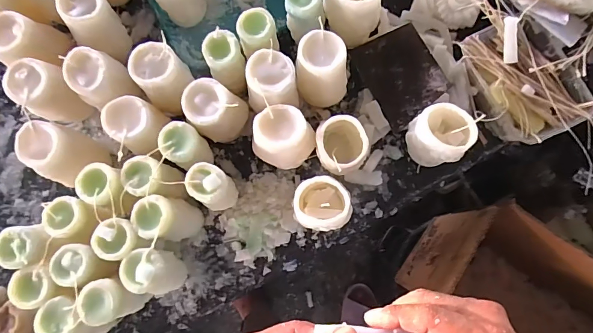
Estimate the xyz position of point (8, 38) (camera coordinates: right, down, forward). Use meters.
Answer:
(-0.380, -0.169, 0.502)

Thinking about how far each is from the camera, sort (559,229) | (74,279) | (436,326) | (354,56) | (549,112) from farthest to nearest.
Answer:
(559,229) > (354,56) > (549,112) > (74,279) > (436,326)

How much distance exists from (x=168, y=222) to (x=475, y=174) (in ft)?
3.169

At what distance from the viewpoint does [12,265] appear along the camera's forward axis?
0.447 m

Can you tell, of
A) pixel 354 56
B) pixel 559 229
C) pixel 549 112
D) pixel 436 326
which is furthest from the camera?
pixel 559 229

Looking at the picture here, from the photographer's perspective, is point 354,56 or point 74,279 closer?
point 74,279

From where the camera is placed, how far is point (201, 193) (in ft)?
1.520

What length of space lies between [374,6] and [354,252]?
0.823 m

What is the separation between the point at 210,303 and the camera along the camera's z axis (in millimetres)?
540

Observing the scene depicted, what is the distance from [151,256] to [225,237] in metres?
0.127

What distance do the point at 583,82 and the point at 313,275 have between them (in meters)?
0.867

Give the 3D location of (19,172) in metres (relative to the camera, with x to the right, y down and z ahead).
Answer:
(-0.428, 0.010, 0.589)

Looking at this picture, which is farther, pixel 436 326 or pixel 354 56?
pixel 354 56

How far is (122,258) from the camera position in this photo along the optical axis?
0.448m

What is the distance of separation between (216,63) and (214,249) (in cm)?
26.1

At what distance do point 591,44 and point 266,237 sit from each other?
0.508 meters

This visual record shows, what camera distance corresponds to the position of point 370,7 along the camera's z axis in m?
0.522

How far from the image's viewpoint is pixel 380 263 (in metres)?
1.164

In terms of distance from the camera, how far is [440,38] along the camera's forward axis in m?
0.558

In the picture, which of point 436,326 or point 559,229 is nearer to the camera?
point 436,326

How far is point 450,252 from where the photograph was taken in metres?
0.675

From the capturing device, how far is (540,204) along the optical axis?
3.208 ft

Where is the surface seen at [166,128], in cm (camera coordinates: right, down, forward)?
(-16.5, -4.8, 48.1)
